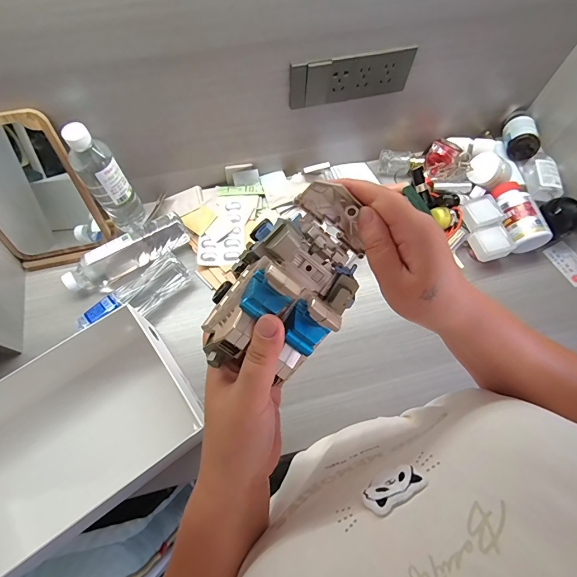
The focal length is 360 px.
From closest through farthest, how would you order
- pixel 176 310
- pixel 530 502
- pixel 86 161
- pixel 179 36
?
pixel 530 502
pixel 179 36
pixel 86 161
pixel 176 310

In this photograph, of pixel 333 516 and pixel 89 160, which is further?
pixel 89 160

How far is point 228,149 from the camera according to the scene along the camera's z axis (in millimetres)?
636

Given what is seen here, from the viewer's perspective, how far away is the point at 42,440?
20.66 inches

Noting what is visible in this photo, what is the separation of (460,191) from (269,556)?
0.676 m

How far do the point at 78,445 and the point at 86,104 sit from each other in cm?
49.9

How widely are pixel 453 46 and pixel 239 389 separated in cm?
67.6

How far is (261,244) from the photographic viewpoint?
25.7 centimetres

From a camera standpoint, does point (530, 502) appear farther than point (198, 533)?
No

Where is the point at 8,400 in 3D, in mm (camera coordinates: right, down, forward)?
(-414, 166, 526)

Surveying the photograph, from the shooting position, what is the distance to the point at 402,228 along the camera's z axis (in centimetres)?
24.5

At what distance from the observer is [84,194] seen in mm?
563

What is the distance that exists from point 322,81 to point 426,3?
0.176 metres

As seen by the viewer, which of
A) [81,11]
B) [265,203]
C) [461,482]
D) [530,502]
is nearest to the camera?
[530,502]

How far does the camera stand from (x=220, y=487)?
0.765 feet

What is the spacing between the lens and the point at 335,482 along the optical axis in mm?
284

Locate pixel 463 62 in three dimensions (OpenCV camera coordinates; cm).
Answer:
(31.3, -40.4, 63.5)

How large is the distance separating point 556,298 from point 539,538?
0.593 meters

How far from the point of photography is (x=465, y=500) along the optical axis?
0.214 m

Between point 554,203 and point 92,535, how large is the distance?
99.7cm

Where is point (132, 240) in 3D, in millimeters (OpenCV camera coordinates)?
(-263, -82, 599)

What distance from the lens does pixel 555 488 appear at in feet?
0.649

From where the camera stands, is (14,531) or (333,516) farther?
(14,531)
